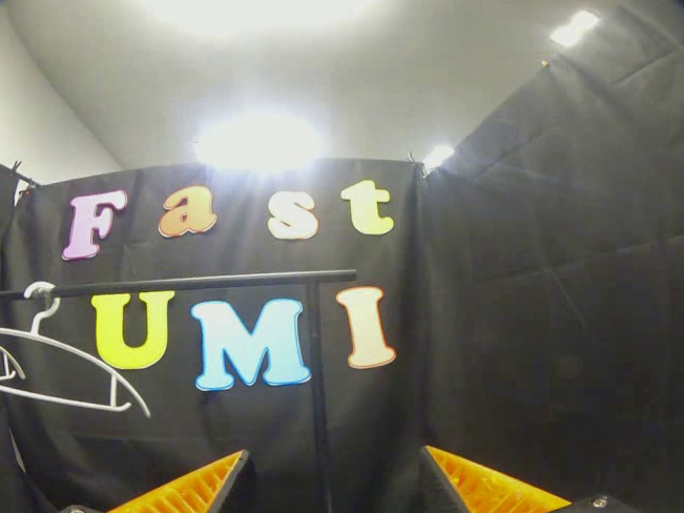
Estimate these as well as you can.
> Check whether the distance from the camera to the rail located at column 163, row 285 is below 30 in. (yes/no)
yes
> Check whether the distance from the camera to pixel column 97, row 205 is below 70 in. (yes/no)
yes
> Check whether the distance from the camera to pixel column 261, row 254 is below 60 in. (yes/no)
yes
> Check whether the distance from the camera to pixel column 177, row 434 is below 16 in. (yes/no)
no
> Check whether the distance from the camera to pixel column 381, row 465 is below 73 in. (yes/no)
yes
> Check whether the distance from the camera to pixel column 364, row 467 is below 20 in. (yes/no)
no
